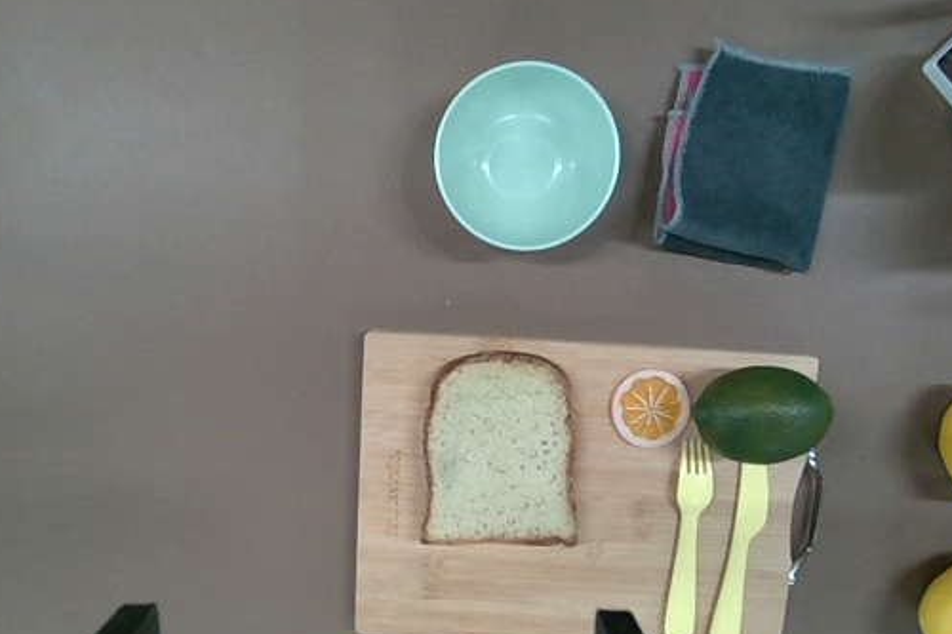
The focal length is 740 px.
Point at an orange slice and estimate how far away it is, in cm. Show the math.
Pixel: (650, 402)
Edge pixels: (651, 370), (651, 446)
Apparent size = 446 − 370 = 76 px
Real size ≈ 5.6 cm
Distance from the camera = focal length × real size / apparent size = 740 × 5.6 / 76 = 54.5 cm
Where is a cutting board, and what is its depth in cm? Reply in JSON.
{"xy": [480, 593], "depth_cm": 56.5}
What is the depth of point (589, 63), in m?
0.516
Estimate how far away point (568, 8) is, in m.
0.511
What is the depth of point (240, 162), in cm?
53.7
